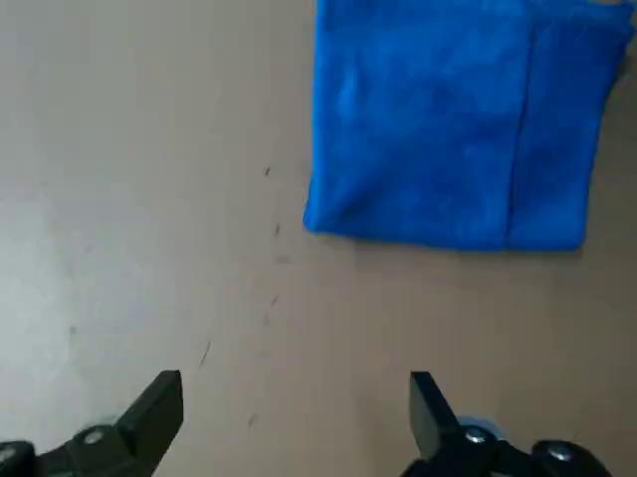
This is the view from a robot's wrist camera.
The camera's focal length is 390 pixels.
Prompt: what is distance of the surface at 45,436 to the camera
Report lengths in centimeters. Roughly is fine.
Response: Its depth is about 26cm.

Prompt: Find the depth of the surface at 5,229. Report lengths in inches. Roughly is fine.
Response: Close to 9in.

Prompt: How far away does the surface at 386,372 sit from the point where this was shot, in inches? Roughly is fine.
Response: Approximately 10in.

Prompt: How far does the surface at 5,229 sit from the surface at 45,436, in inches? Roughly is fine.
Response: It comes to 6in.

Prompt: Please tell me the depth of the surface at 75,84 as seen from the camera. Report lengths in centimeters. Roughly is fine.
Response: 22cm from the camera.

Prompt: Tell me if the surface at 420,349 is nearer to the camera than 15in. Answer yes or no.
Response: Yes

